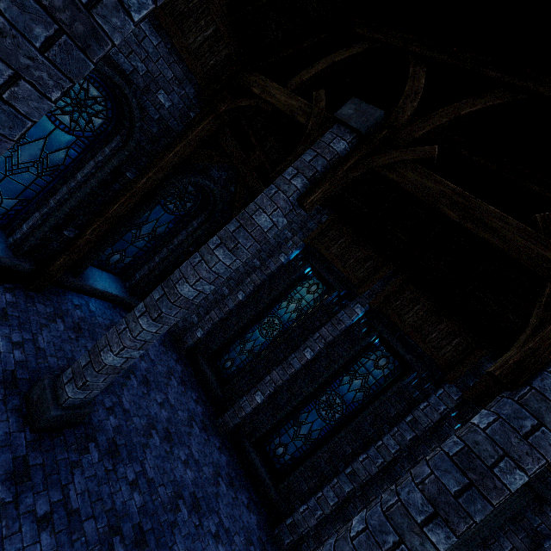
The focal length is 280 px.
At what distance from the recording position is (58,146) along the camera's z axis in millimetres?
5492

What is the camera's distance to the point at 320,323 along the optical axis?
847 centimetres

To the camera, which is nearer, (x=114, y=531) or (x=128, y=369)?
(x=114, y=531)

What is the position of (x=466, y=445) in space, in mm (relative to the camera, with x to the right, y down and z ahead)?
(1794, 1600, 2592)

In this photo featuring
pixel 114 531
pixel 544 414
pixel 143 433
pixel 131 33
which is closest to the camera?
pixel 544 414

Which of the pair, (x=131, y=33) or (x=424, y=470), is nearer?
(x=424, y=470)

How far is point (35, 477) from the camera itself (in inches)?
155

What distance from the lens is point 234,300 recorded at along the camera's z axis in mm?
9492

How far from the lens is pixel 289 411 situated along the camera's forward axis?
795cm

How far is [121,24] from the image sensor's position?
1.93m

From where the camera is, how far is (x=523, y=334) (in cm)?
290

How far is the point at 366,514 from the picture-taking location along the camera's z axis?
2.80 meters

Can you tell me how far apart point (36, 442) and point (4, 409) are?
71cm

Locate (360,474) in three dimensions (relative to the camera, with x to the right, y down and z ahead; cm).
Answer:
(204, 479, 662)

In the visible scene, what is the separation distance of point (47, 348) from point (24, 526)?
3063 millimetres

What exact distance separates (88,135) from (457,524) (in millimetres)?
8093

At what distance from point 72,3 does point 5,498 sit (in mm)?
5392

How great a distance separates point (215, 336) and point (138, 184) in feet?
18.0

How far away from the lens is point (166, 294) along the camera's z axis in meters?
4.37

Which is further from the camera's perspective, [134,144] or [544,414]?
[134,144]

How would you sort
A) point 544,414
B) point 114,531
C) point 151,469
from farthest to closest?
1. point 151,469
2. point 114,531
3. point 544,414

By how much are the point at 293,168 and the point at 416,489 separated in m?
4.25

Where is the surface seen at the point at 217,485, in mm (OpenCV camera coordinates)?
(-1392, 5020, 6598)
